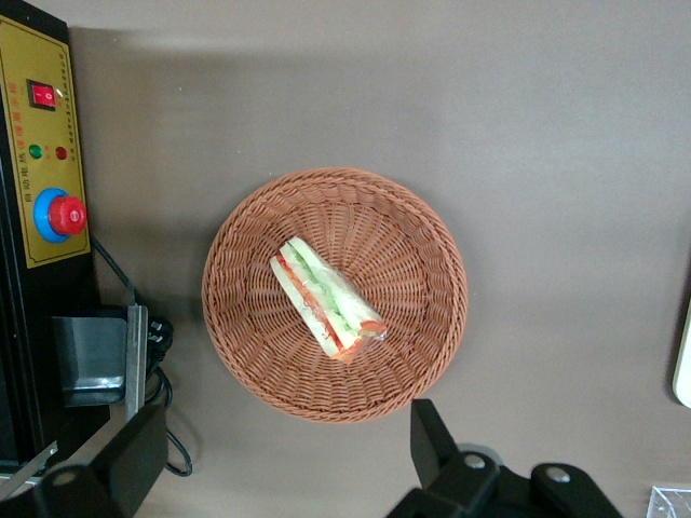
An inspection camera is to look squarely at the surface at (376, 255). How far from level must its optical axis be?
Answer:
86 deg
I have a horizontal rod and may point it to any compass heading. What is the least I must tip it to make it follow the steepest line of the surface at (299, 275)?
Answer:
46 deg
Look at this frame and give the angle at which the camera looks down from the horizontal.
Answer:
79 deg
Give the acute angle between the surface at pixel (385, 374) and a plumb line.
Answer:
46 deg
